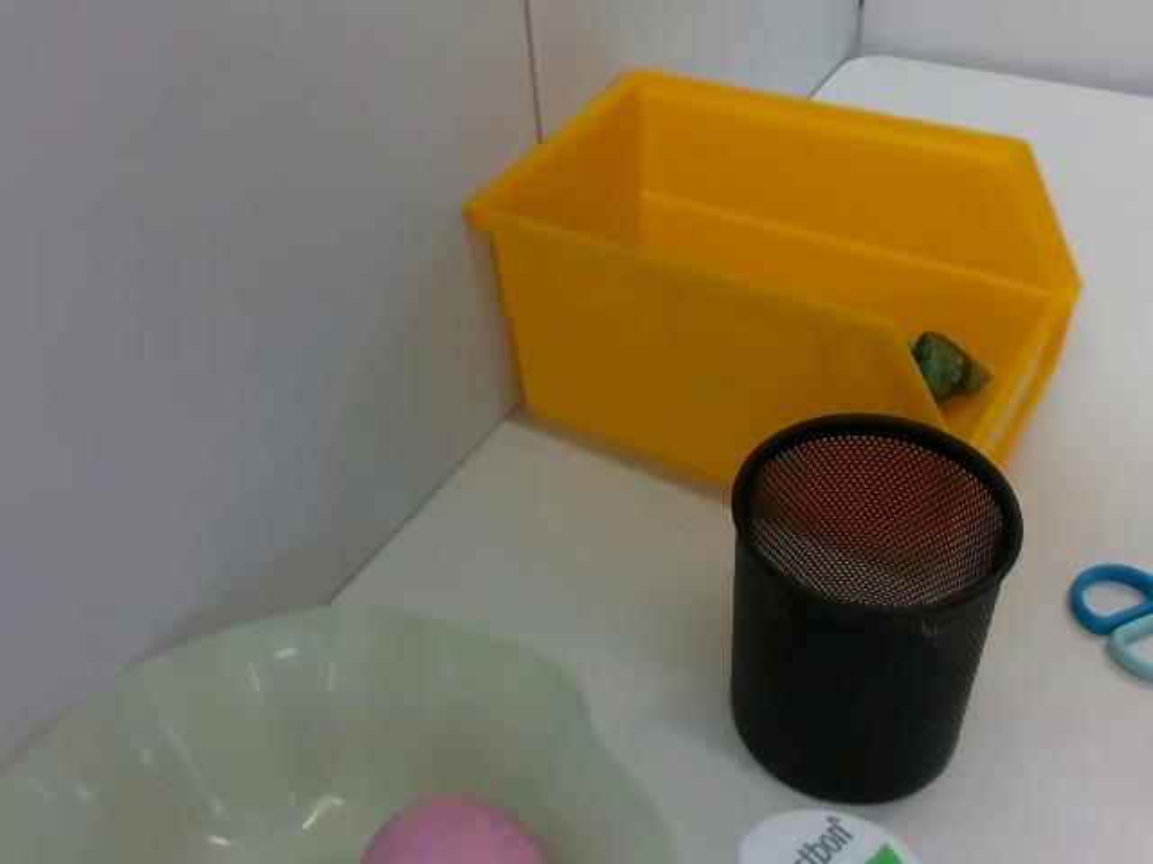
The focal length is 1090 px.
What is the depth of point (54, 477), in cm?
32.3
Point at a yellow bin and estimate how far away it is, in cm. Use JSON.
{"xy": [671, 292], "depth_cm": 41.9}
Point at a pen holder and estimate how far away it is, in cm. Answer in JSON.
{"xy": [878, 530], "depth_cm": 38.3}
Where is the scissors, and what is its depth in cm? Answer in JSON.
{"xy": [1126, 625], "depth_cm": 40.8}
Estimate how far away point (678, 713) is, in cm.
40.3
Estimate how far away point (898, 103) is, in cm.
73.7
